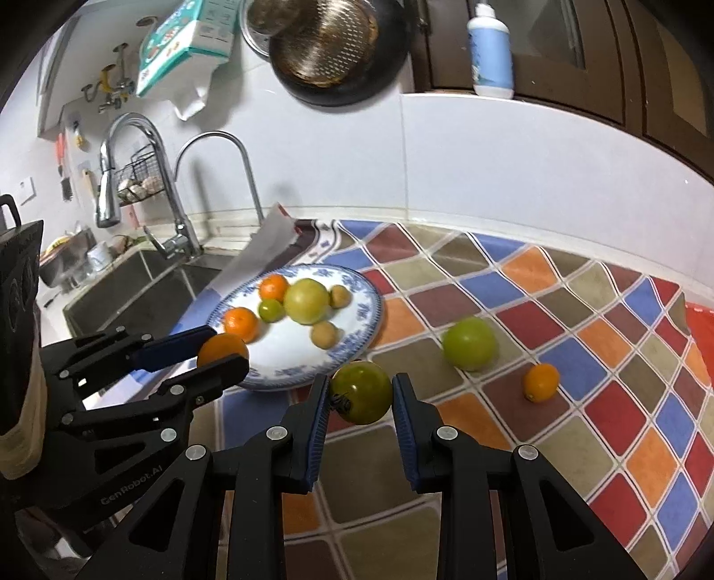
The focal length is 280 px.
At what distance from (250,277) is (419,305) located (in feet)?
0.89

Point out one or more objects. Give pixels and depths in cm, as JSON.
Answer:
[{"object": "green tomato", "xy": [363, 391], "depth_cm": 11.0}, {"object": "checked mat", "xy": [580, 357], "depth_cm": 22.6}, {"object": "green apple", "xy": [469, 343], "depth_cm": 22.0}, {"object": "little orange", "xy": [541, 382], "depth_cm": 19.0}, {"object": "sink", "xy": [134, 286], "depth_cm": 52.7}]

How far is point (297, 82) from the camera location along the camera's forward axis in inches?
11.89

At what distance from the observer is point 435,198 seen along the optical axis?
388 mm

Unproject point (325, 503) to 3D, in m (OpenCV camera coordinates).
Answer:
(-0.026, 0.141, 0.160)

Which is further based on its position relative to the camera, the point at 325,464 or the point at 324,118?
the point at 324,118

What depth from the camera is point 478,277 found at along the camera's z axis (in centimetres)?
35.7

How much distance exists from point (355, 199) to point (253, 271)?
21.0 cm

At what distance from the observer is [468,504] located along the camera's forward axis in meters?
0.05

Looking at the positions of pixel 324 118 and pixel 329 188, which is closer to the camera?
pixel 324 118

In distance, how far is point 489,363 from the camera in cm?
24.4

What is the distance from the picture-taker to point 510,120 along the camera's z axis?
10.46 inches

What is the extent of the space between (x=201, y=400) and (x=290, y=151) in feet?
1.48

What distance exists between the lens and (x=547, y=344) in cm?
25.0

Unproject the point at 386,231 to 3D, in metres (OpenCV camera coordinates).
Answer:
(0.041, -0.118, 0.422)

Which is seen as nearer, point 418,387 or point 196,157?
point 418,387

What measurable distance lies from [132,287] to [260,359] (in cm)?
55.1

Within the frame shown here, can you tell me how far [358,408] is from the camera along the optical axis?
0.11 metres
